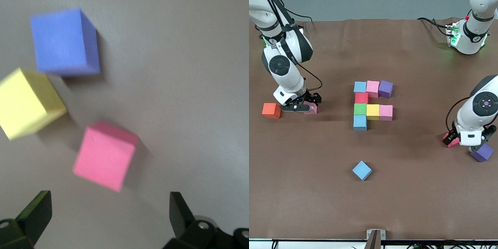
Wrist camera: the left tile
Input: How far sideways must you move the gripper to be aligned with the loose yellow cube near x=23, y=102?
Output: Left by 10.7 cm.
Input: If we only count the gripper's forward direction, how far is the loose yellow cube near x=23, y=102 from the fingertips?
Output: 7.9 cm.
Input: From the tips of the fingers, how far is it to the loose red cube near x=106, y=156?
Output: 7.6 cm.
